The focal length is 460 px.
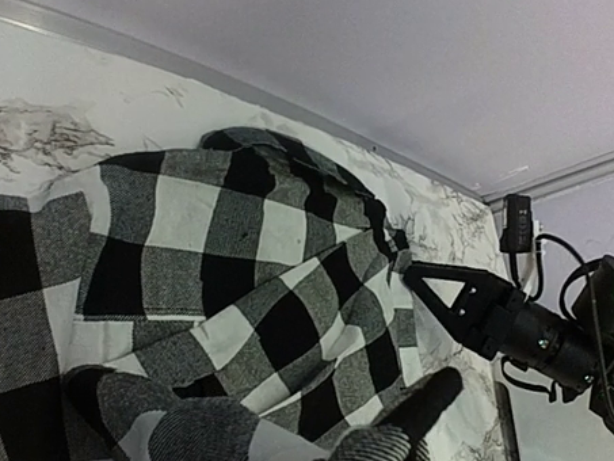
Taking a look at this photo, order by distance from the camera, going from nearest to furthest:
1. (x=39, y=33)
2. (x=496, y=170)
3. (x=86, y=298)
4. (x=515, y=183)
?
(x=86, y=298)
(x=39, y=33)
(x=496, y=170)
(x=515, y=183)

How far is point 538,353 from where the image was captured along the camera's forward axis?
351 millimetres

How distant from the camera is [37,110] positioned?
21.5cm

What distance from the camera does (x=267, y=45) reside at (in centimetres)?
34.1

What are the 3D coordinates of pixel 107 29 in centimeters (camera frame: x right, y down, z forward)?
(-13.9, -13.9, 27.7)

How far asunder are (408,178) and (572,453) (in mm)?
402

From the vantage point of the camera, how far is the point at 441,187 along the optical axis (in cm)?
60.0

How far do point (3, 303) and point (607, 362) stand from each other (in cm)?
42.8

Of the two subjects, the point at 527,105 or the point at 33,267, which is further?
the point at 527,105

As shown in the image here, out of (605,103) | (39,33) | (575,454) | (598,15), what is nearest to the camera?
(39,33)

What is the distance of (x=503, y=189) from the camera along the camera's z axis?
76.4 cm

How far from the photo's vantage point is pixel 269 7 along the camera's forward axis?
30.0 cm

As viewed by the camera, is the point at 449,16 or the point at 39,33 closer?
the point at 39,33

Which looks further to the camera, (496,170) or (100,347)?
(496,170)

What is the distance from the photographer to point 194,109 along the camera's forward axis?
1.000ft

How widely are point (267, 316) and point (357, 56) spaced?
231 mm

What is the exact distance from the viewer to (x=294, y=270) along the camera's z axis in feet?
1.002

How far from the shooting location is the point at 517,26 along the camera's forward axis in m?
0.343

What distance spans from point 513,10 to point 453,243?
32.6 cm

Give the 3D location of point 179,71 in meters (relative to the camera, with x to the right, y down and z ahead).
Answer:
(-0.094, -0.116, 0.313)

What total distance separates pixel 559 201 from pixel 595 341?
491 millimetres

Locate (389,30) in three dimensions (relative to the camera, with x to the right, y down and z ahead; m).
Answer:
(0.064, -0.161, 0.340)

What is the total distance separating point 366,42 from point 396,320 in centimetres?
23.7
